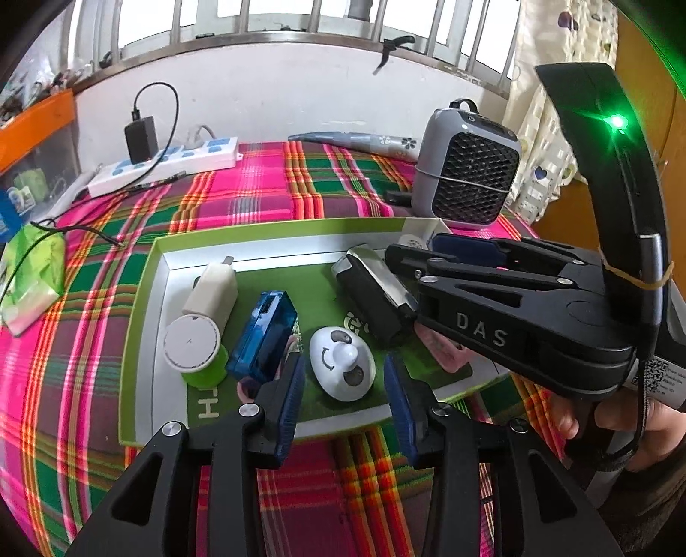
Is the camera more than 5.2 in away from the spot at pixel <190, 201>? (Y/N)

Y

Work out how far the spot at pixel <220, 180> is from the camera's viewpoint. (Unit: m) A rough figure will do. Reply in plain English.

Relative to the camera, the spot at pixel <220, 180> sits at a depth of 0.29 m.

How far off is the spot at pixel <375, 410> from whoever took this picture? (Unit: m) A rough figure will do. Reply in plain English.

The spot at pixel <375, 410> has a depth from the camera of 0.14 m.

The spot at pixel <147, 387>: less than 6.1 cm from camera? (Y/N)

N

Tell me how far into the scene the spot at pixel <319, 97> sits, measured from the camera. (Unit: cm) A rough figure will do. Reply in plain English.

Along the camera's viewing axis, the spot at pixel <319, 97> is 44 cm out.

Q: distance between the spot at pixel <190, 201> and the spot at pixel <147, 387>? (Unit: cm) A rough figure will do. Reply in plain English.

A straight line from the spot at pixel <190, 201> to the spot at pixel <147, 387> would be 21 cm long.

